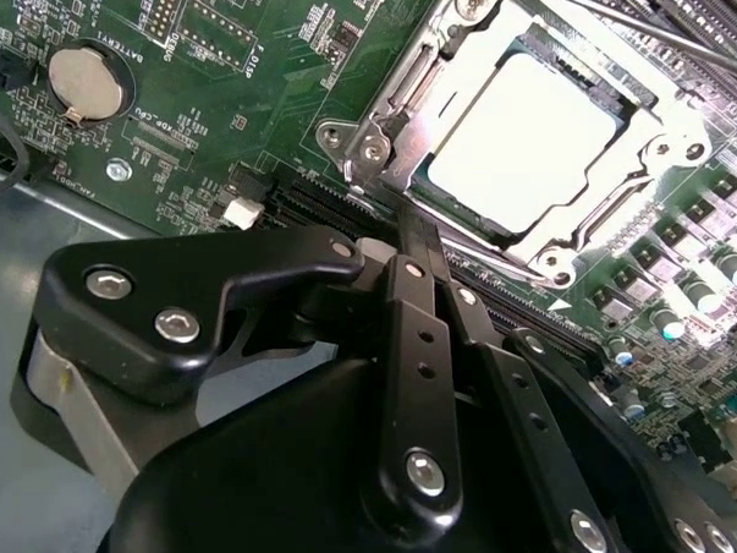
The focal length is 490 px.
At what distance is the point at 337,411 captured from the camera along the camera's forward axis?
7.6 cm

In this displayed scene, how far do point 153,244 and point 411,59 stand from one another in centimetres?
8.3

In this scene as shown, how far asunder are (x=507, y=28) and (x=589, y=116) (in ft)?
0.109

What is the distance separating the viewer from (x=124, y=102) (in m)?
0.138

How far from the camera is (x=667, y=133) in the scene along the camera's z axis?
0.136m

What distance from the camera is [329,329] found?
111 millimetres

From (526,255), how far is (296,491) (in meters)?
0.121

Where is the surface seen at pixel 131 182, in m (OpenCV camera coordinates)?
(-0.077, -0.030, 0.157)

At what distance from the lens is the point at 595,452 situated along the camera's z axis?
0.094m

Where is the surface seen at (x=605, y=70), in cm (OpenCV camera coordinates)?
(6.4, -5.6, 12.9)

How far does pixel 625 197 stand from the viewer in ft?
0.484

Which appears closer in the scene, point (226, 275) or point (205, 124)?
point (226, 275)

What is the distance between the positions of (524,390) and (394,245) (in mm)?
82

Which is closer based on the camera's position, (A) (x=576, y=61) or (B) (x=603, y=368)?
(A) (x=576, y=61)

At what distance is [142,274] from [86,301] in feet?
0.036

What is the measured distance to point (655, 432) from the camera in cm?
21.7

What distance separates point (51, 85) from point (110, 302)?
0.101 m

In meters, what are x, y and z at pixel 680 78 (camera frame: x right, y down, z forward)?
(0.086, -0.055, 0.131)

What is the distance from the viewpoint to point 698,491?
0.204 metres

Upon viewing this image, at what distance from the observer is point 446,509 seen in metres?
0.060

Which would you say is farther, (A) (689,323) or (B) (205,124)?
(A) (689,323)

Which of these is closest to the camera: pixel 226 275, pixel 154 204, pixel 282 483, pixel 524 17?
pixel 282 483

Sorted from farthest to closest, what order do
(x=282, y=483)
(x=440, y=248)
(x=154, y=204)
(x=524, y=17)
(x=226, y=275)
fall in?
(x=154, y=204) → (x=440, y=248) → (x=524, y=17) → (x=226, y=275) → (x=282, y=483)
